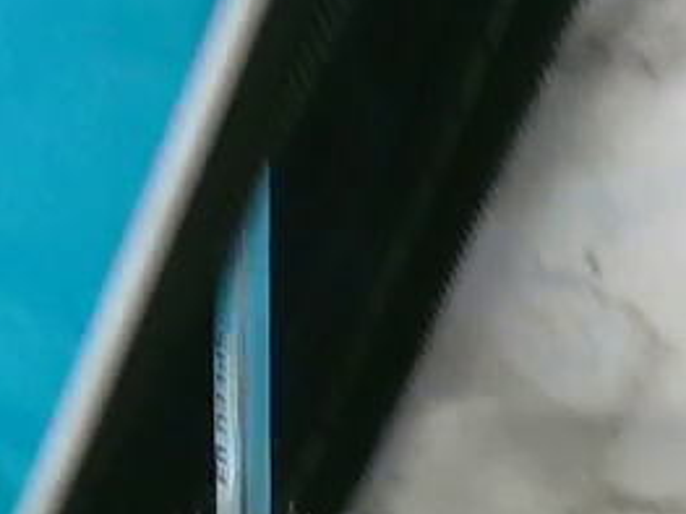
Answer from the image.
How far does the camera sit from the spot at pixel column 423, row 512? Answer in m. Around 0.19 meters
Along the viewing direction, how far away is the spot at pixel column 134, row 196? Answer in m. Around 0.12 meters
Work out which of the spot at pixel column 538, row 437 and the spot at pixel column 173, row 22 is closer to the camera. The spot at pixel column 173, row 22
What is the distance between the camera and the spot at pixel column 129, row 251? Answer in m. Around 0.12 meters
Roughly how far is the spot at pixel column 71, row 413 from the spot at pixel column 538, row 437 in the actual scene? Answer in m. Around 0.08 meters
Estimate depth: the spot at pixel column 389, row 66. Answer in m. Around 0.15 meters
